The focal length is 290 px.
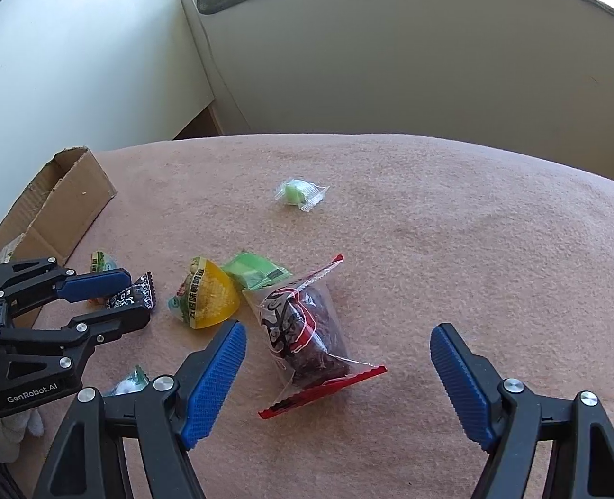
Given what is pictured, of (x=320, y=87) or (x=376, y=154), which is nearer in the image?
(x=376, y=154)

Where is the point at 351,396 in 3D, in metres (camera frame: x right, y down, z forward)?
(0.019, 0.067, 0.119)

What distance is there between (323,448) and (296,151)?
21.2 centimetres

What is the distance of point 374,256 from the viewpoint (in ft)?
0.529

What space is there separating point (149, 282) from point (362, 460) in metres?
0.168

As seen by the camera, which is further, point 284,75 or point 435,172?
point 284,75

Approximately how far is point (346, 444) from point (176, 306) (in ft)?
0.387

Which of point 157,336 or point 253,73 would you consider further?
point 253,73

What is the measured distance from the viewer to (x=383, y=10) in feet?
1.265

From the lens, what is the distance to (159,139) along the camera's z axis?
573 mm

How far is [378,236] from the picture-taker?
168mm

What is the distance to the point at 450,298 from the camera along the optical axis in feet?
0.445

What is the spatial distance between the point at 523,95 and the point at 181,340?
66.1 cm

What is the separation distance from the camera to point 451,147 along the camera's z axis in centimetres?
20.0

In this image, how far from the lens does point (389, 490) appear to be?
0.291 ft

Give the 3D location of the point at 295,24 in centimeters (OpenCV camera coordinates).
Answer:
(-3.5, -45.0, 46.0)

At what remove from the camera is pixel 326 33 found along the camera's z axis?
0.459m

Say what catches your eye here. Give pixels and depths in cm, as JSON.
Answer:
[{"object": "yellow jelly cup", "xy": [206, 301], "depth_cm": 15.1}, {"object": "small green candy", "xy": [299, 194], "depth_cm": 18.6}, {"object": "small green wrapper", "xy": [128, 382], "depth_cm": 13.7}, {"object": "green packet", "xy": [254, 270], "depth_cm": 15.6}]
